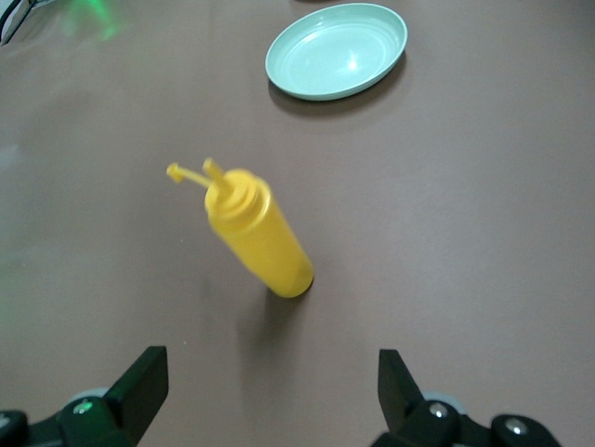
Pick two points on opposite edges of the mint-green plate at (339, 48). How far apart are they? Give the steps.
Actual size ≈ 19.5 cm
Edges: (268, 74), (407, 28)
Size in pixels = sqrt((407 - 268)^2 + (74 - 28)^2) = 146 px
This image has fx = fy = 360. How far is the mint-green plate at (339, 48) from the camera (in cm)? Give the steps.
Distance from the camera = focal length * actual size / size in pixels = 360 * 19.5 / 146 = 48.1 cm
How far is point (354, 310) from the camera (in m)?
0.331
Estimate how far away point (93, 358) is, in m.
0.377
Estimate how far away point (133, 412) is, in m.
0.119
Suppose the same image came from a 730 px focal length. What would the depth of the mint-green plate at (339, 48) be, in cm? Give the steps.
Distance from the camera = focal length * actual size / size in pixels = 730 * 19.5 / 146 = 97.5 cm
